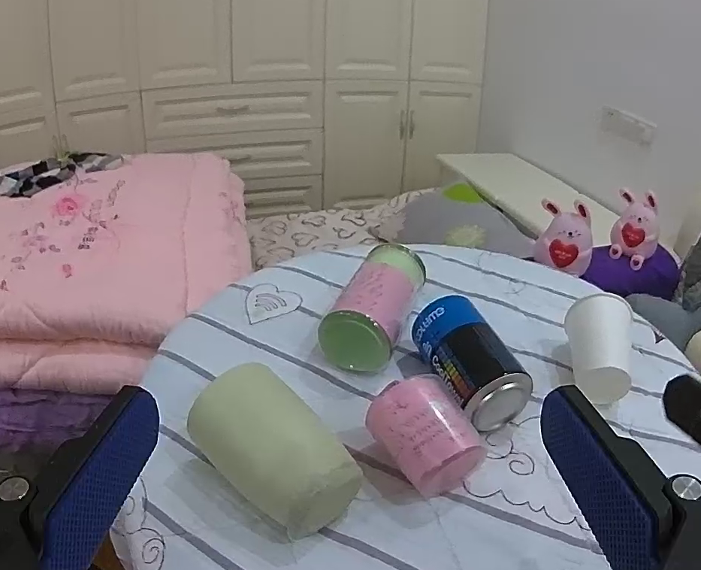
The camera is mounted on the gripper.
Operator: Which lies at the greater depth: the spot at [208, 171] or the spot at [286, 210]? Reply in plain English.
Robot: When the spot at [208, 171] and the spot at [286, 210] are compared by camera distance, the farther is the spot at [286, 210].
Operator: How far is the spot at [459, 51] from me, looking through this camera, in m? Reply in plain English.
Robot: Judging by eye, the spot at [459, 51] is 1.94m from the camera.
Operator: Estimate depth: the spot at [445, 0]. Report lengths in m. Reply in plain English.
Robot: Judging by eye, the spot at [445, 0] is 1.79m from the camera.
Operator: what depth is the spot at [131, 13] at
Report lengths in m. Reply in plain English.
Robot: The camera sees the spot at [131, 13] at a depth of 1.48m.
